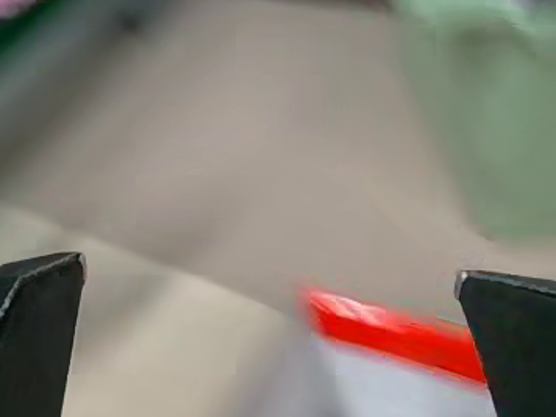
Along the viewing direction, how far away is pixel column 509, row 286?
92 millimeters
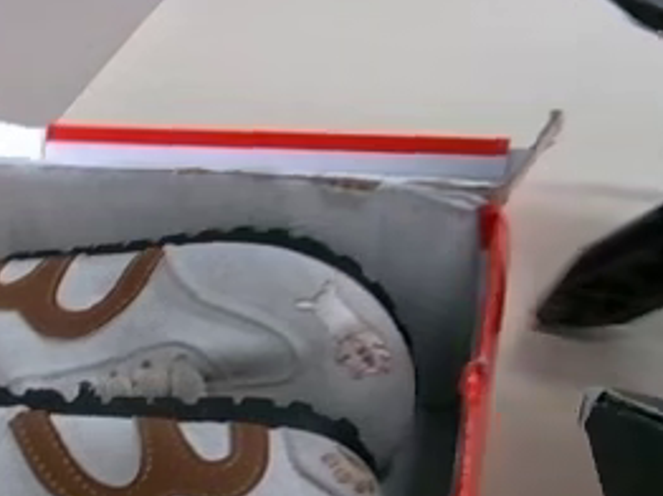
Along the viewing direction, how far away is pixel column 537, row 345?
343 millimeters
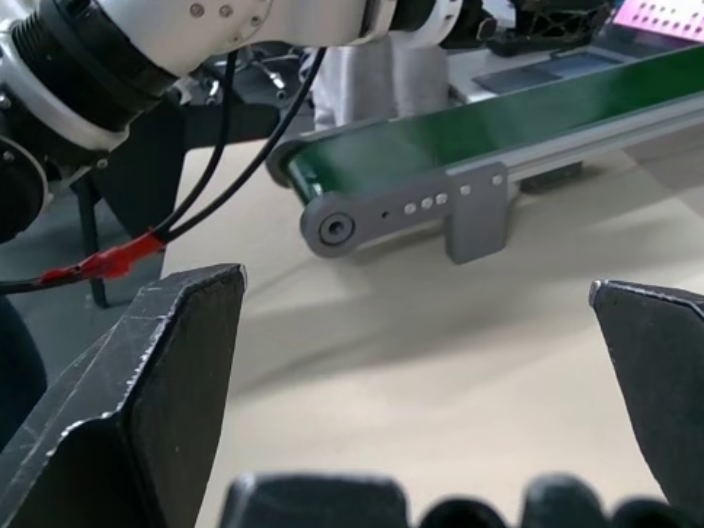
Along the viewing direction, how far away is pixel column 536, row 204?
414 millimeters
